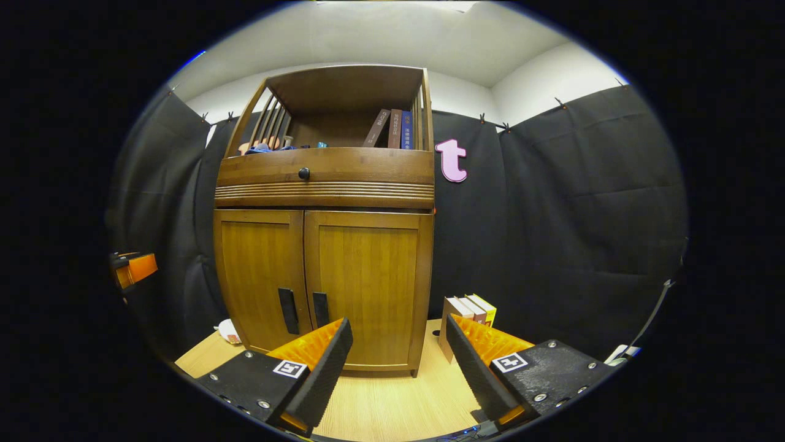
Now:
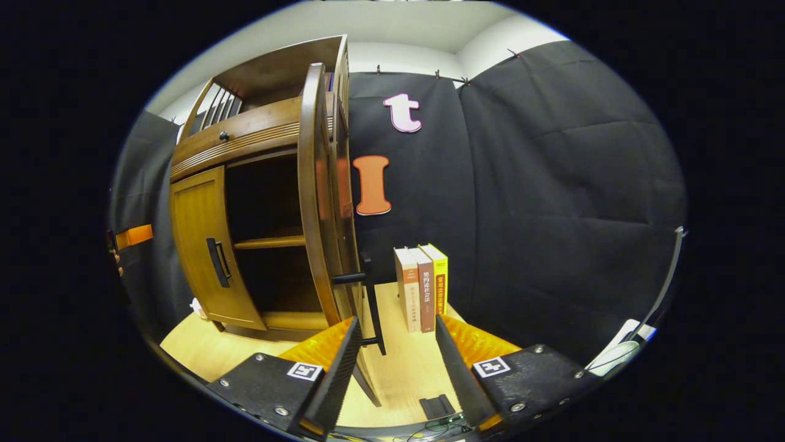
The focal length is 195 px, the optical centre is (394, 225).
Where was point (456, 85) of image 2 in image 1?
[497, 131]
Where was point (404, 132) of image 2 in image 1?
[451, 182]
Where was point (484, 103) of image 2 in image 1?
[524, 155]
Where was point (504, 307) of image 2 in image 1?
hidden
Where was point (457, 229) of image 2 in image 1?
[487, 275]
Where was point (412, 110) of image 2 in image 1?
[460, 159]
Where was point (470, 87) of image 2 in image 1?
[510, 135]
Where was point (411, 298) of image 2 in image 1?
hidden
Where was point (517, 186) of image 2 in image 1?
[546, 241]
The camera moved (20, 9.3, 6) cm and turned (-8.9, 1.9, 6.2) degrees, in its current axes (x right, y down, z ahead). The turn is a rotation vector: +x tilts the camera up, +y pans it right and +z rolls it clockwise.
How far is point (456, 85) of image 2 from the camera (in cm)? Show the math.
Match in image 1: (497, 131)
Lens distortion: too large to triangulate
Depth by eye ~ 101.7 cm
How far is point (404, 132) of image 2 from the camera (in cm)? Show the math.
Match in image 1: (451, 182)
Lens distortion: too large to triangulate
Depth by eye ~ 96.2 cm
